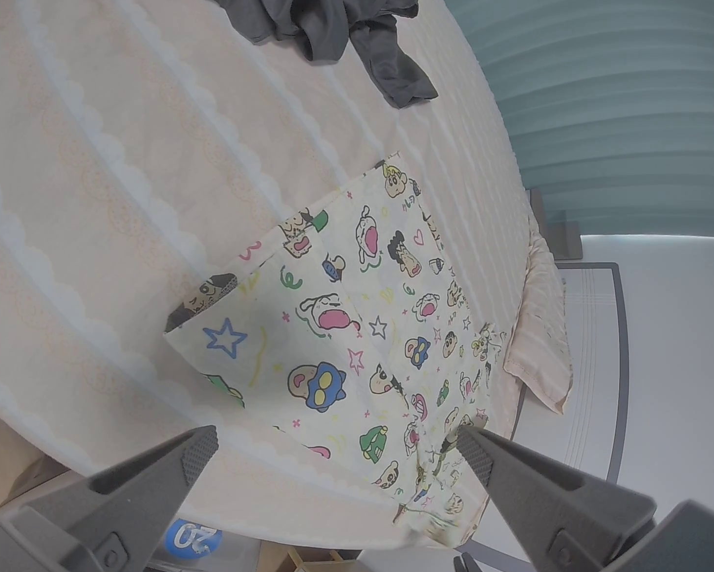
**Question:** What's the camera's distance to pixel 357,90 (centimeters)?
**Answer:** around 26.0 centimeters

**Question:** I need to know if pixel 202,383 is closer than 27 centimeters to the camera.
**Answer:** yes

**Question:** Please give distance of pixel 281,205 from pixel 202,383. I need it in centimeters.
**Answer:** around 14.3 centimeters

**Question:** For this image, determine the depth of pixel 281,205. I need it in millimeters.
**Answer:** around 191 millimeters

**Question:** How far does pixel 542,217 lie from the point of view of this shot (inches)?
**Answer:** around 54.1 inches

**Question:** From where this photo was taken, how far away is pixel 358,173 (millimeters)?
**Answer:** around 251 millimeters

